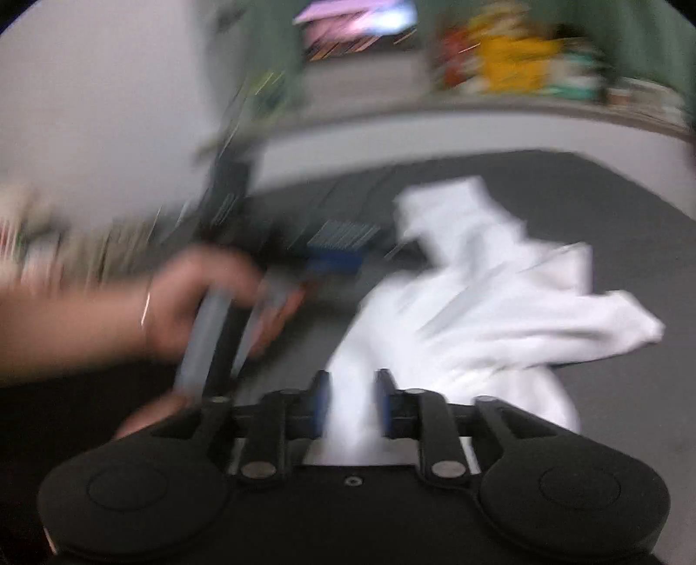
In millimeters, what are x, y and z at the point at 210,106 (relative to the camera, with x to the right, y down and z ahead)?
(-366, -502, 662)

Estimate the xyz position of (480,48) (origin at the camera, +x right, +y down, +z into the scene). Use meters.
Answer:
(0.490, -0.973, 0.890)

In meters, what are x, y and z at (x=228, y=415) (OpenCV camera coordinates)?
(-0.036, 0.033, 0.084)

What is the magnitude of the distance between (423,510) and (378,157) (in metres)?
0.850

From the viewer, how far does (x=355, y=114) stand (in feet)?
2.335

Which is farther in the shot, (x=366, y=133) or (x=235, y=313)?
(x=366, y=133)

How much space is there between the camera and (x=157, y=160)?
2.397 ft

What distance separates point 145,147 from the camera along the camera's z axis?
698 mm

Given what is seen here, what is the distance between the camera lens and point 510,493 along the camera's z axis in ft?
0.159

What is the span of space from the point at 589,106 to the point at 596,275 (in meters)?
0.760

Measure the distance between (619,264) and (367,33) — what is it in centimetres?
90.4

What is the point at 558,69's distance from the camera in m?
0.796

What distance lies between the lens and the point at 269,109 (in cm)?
72.7

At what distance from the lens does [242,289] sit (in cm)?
21.7

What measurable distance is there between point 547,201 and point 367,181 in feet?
1.242

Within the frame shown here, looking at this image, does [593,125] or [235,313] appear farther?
[593,125]

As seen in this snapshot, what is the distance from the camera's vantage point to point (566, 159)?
25.51 inches

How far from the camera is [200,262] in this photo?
21.0 centimetres

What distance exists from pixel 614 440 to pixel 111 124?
3.800ft

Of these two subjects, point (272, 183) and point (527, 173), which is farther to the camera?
point (272, 183)

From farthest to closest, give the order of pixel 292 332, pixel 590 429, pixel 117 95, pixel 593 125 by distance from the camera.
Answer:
pixel 593 125
pixel 117 95
pixel 292 332
pixel 590 429

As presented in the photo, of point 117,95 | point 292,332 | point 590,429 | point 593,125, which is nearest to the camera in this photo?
point 590,429

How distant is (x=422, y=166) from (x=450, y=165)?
66 mm
